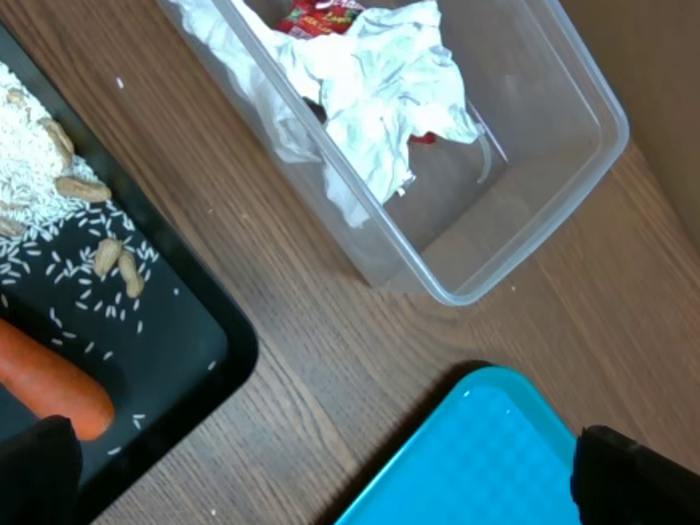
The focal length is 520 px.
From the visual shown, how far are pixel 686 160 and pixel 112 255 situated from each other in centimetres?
47.4

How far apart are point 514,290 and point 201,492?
272 mm

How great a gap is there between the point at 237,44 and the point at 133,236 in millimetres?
127

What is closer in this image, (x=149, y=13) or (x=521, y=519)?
(x=149, y=13)

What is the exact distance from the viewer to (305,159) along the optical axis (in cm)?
31.5

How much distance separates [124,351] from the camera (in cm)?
29.9

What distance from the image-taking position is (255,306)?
33.4 centimetres

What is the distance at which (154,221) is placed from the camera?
303 mm

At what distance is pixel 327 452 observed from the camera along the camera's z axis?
1.131 feet

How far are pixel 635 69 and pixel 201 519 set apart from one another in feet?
1.60

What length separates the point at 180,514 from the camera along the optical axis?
1.000ft

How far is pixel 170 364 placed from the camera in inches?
12.15

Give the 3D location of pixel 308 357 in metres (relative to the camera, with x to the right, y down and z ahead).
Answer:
(-0.028, 0.063, 0.345)

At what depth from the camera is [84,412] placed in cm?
26.4

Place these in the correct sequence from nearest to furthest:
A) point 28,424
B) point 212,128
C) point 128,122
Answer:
1. point 28,424
2. point 128,122
3. point 212,128

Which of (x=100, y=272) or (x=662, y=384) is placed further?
(x=662, y=384)

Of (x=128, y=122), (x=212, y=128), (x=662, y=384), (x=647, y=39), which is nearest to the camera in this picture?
(x=128, y=122)

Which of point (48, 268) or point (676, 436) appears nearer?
point (48, 268)

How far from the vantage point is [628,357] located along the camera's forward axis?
1.511 feet

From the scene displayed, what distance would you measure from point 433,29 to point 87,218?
24.4 cm

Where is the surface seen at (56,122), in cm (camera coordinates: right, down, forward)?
(-16.9, -8.1, 29.1)

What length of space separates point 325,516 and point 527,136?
0.30 meters

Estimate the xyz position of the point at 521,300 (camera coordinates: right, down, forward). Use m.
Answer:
(0.136, 0.030, 0.420)
